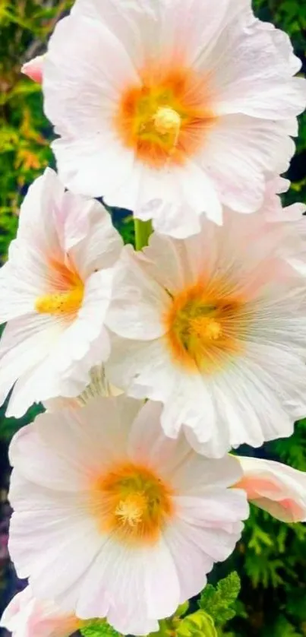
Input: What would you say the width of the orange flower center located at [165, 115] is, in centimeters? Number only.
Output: 3.8
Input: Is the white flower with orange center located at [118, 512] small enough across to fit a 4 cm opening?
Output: No
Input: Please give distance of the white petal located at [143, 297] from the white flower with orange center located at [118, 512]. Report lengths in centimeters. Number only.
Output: 9.6
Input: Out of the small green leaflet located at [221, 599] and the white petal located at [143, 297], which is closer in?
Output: white petal
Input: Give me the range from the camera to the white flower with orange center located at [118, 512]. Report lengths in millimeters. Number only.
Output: 466
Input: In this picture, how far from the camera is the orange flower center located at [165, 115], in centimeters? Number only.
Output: 44.6
